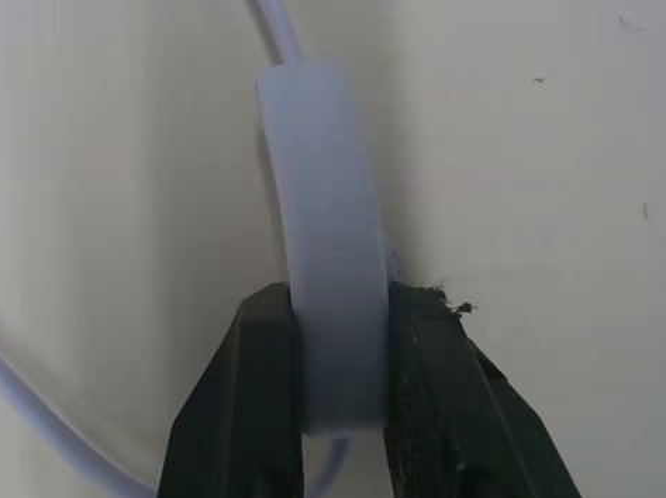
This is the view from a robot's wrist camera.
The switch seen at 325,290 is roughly 1.5 cm across.
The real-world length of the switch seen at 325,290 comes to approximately 5.6 cm.
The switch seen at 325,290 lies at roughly 8.0 cm from the camera.
